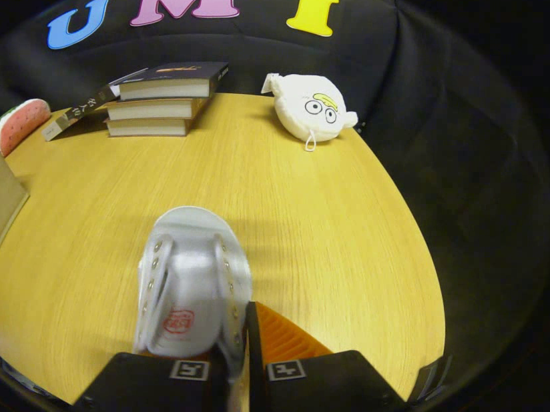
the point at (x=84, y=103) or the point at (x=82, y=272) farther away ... The point at (x=84, y=103)
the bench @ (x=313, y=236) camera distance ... 250 millimetres
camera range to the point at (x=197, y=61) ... 515 millimetres
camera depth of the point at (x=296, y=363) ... 63 millimetres
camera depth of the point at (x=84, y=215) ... 199 millimetres
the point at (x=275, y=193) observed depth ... 288 millimetres
